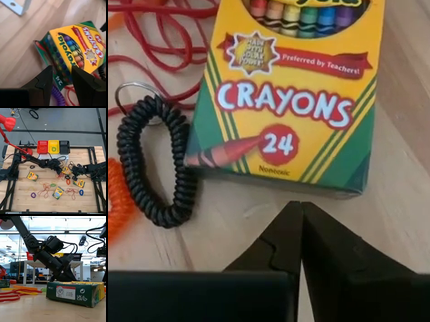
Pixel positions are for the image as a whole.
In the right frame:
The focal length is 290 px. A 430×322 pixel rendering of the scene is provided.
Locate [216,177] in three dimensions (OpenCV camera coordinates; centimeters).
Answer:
(-2.4, 0.8, 13.8)

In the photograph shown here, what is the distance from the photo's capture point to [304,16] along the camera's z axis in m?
0.125

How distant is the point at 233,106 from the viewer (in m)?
0.119

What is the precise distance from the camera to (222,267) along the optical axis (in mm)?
137

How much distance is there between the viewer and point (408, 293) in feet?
0.113

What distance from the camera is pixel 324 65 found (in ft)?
0.395

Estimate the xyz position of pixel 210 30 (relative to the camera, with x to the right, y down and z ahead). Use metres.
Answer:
(-0.031, -0.070, 0.159)

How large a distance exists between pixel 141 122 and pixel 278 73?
7.1 centimetres

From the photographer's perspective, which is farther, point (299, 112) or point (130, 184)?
point (130, 184)

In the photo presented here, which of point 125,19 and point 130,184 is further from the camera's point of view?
point 125,19

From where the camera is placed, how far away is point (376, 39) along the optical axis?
121mm

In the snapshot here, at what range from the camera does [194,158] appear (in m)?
0.117

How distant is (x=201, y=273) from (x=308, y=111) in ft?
0.299

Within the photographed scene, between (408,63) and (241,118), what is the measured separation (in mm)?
97

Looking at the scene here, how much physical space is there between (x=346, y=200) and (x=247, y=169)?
5.4cm

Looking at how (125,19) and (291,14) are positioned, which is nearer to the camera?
(291,14)

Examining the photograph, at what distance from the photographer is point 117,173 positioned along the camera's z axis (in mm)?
142
